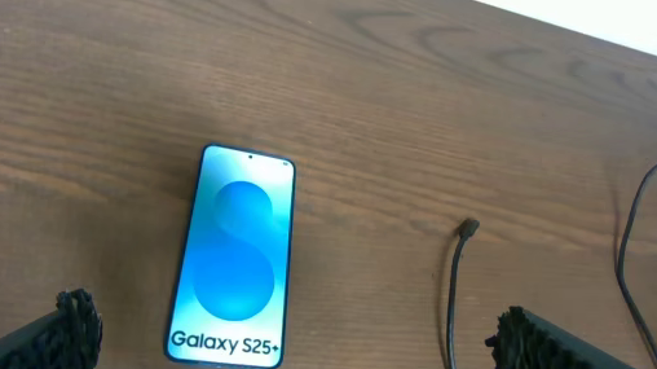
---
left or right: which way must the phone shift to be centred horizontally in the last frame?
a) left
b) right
b)
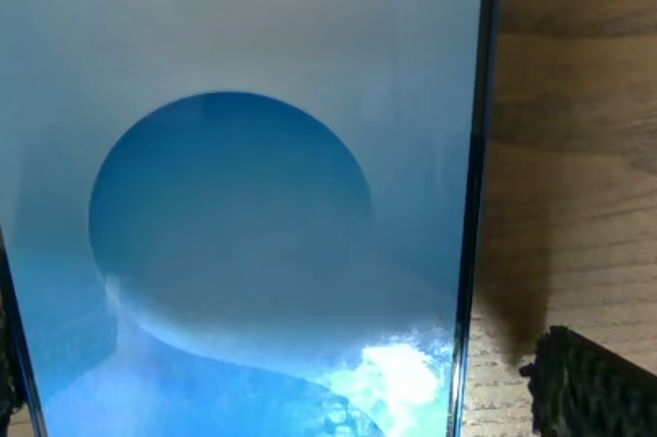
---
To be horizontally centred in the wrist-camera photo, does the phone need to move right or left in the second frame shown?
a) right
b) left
a)
